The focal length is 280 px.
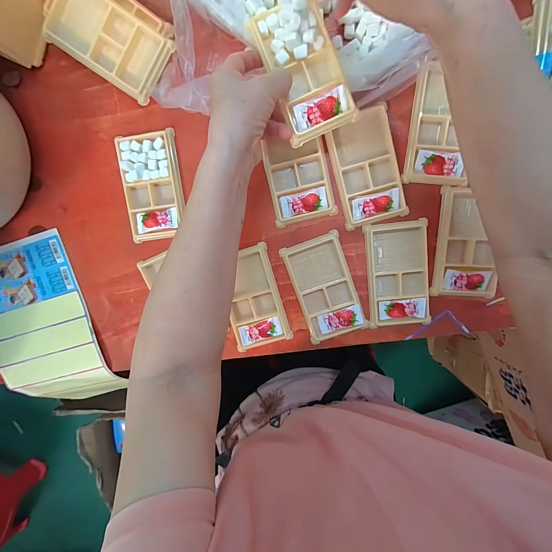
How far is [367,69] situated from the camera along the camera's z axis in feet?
1.031

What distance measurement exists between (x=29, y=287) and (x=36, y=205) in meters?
0.121

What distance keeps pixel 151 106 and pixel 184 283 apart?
277 millimetres

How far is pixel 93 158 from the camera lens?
37.4 centimetres

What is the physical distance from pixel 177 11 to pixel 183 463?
0.431m

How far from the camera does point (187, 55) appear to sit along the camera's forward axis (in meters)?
0.318

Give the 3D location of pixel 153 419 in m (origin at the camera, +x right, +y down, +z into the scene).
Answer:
(-0.100, 0.117, 0.225)

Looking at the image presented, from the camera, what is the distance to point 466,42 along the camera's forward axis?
7.68 inches

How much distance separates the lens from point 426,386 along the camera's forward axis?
3.820ft

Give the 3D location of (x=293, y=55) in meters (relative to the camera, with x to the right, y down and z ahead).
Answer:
(0.019, -0.232, 0.289)

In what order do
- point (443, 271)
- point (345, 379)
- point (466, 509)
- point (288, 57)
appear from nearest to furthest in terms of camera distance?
point (466, 509) → point (288, 57) → point (443, 271) → point (345, 379)

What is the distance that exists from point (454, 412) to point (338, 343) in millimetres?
955

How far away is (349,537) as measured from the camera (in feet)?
0.625

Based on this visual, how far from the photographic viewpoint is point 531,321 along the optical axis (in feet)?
0.748

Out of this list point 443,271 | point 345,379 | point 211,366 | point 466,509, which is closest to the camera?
point 466,509

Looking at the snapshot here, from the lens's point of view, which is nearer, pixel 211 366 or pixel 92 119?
pixel 211 366

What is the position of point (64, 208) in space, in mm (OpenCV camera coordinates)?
(-295, -94, 385)

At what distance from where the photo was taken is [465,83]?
210 mm

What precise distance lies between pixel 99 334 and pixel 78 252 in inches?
4.84

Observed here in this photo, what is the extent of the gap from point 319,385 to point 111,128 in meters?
0.479

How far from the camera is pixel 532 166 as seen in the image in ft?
0.673

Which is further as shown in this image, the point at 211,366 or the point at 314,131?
the point at 314,131

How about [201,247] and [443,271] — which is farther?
[443,271]
